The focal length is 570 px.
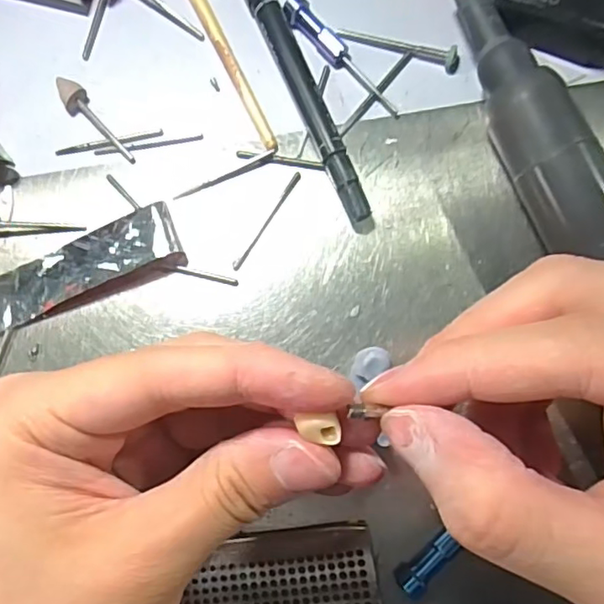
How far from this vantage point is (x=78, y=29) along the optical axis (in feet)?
0.781

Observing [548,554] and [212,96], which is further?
[212,96]

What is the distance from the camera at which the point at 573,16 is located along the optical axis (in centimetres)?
22.6

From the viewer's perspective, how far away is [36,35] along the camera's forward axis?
9.35 inches

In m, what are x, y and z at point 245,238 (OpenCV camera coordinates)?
(-0.023, -0.024, 0.222)

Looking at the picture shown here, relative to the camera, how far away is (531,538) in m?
0.116

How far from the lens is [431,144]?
0.233 m

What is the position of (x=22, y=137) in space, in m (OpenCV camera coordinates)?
(-0.114, -0.067, 0.227)

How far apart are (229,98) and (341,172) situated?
5.6 cm

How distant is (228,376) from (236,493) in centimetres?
3.2

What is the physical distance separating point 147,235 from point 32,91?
0.275 feet

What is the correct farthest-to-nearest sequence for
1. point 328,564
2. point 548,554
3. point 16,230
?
point 16,230, point 328,564, point 548,554

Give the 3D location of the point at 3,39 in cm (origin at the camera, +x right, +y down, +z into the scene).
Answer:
(-12.5, -11.0, 23.6)

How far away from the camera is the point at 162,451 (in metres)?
0.166

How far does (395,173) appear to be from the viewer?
0.754ft

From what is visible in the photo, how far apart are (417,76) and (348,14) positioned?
36mm

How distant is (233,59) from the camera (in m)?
0.231

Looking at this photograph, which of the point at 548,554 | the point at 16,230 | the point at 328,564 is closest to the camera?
the point at 548,554

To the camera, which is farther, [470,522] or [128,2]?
[128,2]

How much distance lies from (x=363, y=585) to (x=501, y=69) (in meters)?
0.186

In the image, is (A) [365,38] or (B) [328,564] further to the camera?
(A) [365,38]

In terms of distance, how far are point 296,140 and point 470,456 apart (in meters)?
0.149

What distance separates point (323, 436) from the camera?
0.134 m
